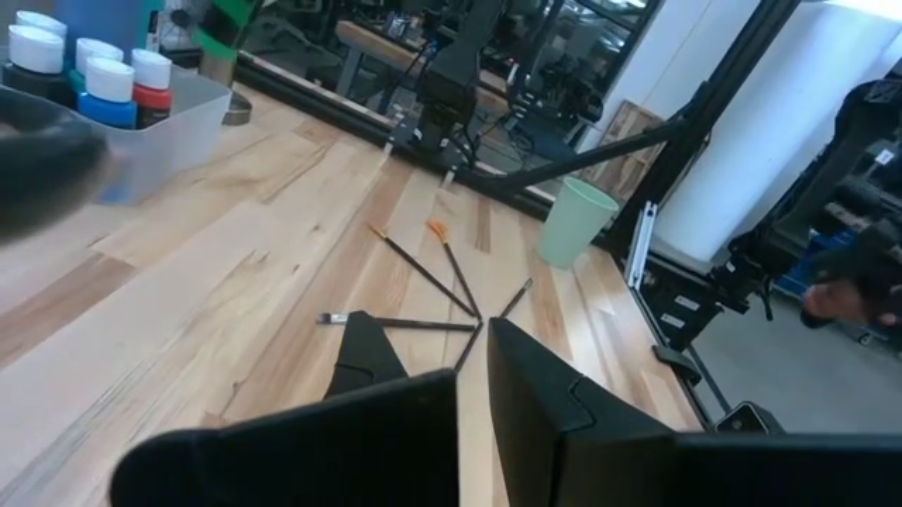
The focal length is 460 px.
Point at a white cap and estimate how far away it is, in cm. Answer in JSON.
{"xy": [35, 44], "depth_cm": 29.6}
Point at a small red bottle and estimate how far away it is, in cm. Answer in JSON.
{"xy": [151, 64], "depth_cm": 34.2}
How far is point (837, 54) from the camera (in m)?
3.104
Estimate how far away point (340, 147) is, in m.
0.654
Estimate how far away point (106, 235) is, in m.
0.321
